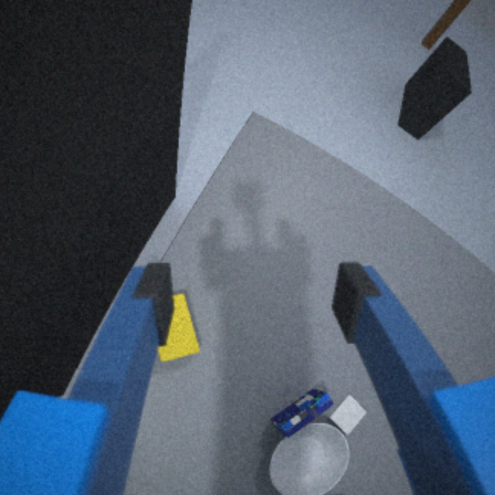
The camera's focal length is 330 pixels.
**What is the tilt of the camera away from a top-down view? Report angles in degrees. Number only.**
21

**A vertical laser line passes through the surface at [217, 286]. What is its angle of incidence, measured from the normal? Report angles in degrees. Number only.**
0

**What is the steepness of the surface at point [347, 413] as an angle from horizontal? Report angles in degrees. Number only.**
1

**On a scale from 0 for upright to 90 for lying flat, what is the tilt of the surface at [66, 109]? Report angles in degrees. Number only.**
0

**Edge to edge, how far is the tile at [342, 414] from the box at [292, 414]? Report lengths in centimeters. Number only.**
3.4

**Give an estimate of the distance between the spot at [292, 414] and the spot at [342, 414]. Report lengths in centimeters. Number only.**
10.9

